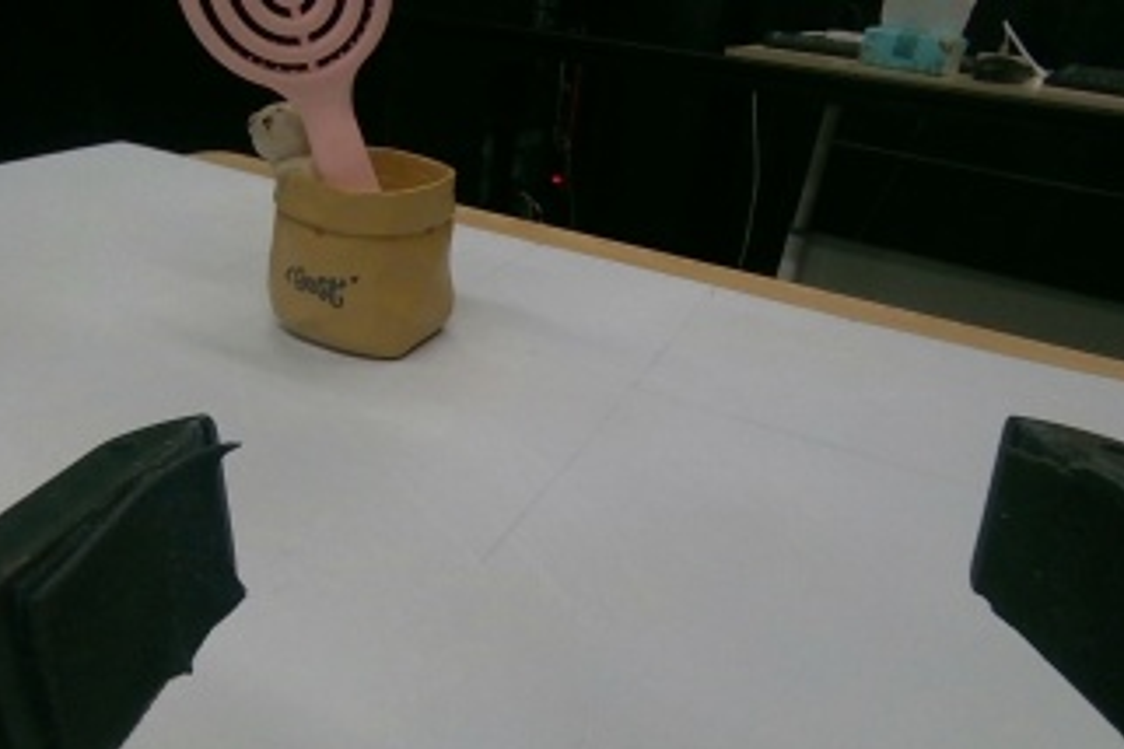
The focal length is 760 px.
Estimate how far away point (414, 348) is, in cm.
35.3
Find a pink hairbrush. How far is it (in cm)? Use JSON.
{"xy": [288, 54], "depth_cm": 29.1}
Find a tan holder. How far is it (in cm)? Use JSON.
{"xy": [362, 243], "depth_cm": 31.1}
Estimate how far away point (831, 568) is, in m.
0.245
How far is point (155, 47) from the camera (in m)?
1.319
